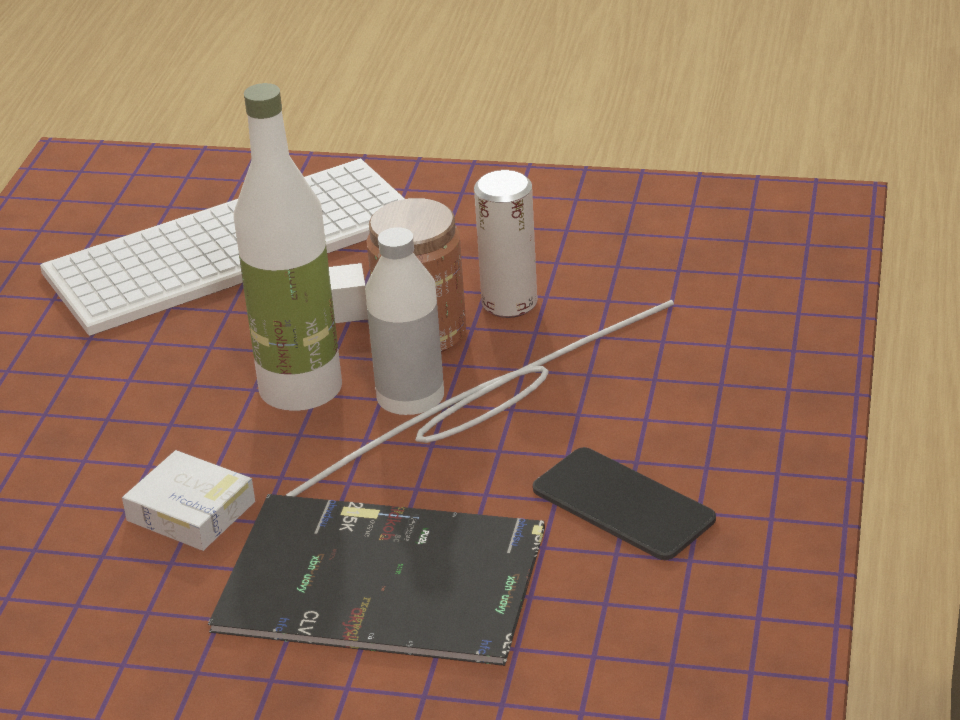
Is the keyboard seen at (198, 253) less than 100 centimeters away from where the picture was taken? Return a boolean. False
how about the bottle seen at (404, 328), is it farther than 70 centimeters from the camera
Return a boolean. True
What's the depth of the cube seen at (348, 293) in this frame? Measure in centimetres. The estimated depth of the cube seen at (348, 293) from the camera is 195 centimeters.
What depth does the camera see the point at (117, 296) at? Measure in centimetres. Looking through the camera, the point at (117, 296) is about 199 centimeters away.
For my depth test, please say which of the point at (451, 316) and the point at (416, 26) is the farther object. Between the point at (451, 316) and the point at (416, 26), the one lying at greater depth is the point at (416, 26).
Tell me how far into the scene the point at (266, 392) sits, measured from the camera. Measure in centimetres. The point at (266, 392) has a depth from the camera of 186 centimeters.
Which would the camera see as farther away: the point at (289, 309) or the point at (874, 150)? Of the point at (289, 309) and the point at (874, 150), the one with the larger depth is the point at (874, 150).
